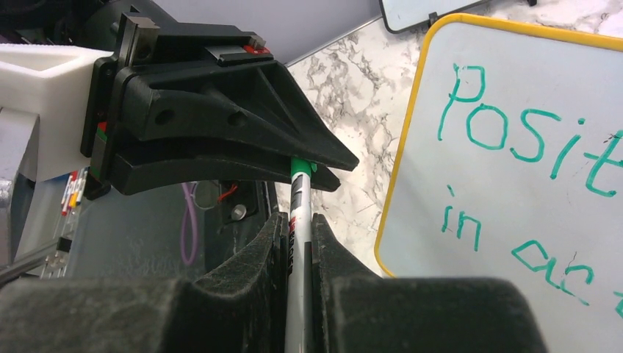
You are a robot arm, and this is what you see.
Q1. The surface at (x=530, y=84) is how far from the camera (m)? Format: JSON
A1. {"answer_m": 0.208}

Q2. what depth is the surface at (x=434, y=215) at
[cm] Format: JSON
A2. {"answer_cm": 30.0}

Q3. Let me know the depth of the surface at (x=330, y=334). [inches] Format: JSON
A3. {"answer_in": 1.2}

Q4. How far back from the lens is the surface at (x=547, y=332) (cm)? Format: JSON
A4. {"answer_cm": 24.9}

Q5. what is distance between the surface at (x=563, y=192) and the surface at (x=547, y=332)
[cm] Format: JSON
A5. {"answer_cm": 11.9}

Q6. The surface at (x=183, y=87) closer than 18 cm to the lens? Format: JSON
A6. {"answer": true}

